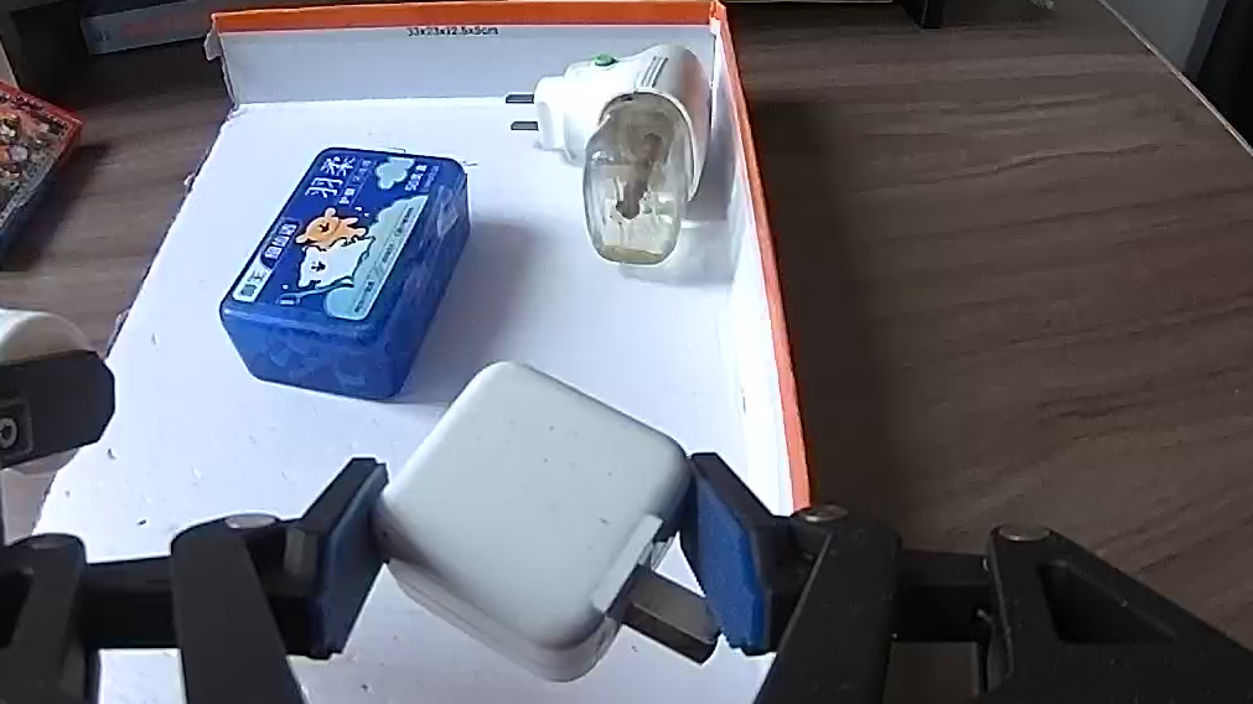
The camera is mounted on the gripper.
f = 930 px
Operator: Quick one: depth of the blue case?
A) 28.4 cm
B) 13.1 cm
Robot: A) 28.4 cm
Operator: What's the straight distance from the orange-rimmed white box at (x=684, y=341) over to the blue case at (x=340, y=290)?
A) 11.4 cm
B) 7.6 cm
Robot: A) 11.4 cm
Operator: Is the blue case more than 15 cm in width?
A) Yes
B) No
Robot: B) No
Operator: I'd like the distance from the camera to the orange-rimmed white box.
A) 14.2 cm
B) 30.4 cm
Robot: B) 30.4 cm
